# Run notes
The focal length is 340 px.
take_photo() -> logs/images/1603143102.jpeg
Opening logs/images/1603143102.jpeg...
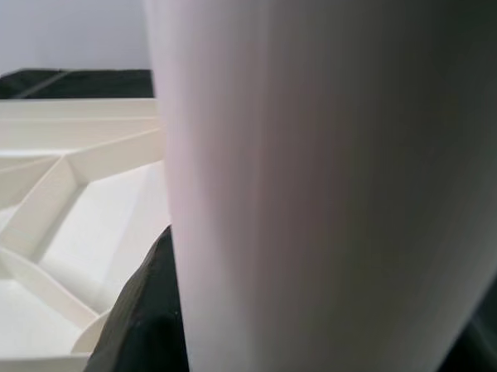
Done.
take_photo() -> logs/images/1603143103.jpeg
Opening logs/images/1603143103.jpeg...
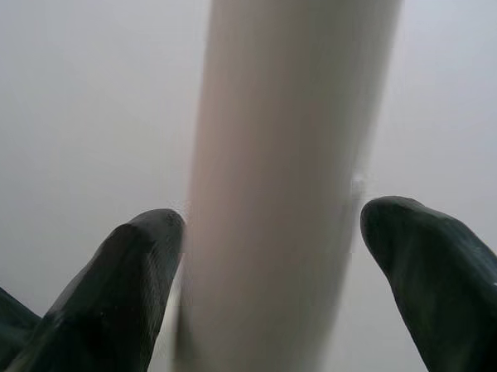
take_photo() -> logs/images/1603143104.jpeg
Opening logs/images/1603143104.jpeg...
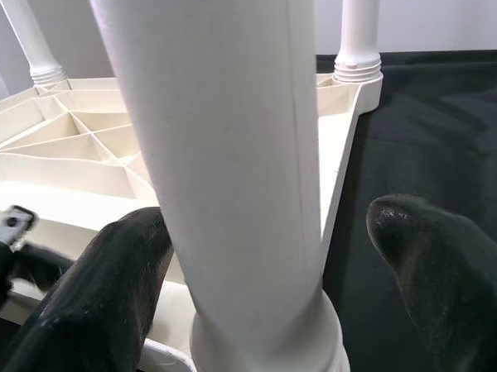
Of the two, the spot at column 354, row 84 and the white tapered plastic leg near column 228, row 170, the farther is the spot at column 354, row 84.
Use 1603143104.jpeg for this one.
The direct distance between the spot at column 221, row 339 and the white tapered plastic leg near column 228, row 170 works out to 4.5 centimeters.
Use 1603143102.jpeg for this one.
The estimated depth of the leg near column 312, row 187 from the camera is 4.7 centimeters.
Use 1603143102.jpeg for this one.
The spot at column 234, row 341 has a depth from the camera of 6.1 centimeters.
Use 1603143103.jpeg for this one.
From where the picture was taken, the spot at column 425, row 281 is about 7.1 centimeters away.
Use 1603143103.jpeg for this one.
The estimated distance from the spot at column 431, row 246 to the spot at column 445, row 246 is 0.3 centimeters.
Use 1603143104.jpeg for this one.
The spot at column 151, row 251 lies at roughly 7.4 centimeters from the camera.
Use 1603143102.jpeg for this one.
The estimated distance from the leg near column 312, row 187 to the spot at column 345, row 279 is 1.6 centimeters.
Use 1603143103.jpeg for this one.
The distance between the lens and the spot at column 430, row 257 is 7.0 centimeters.
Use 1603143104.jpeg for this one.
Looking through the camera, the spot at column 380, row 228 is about 9.5 centimeters away.
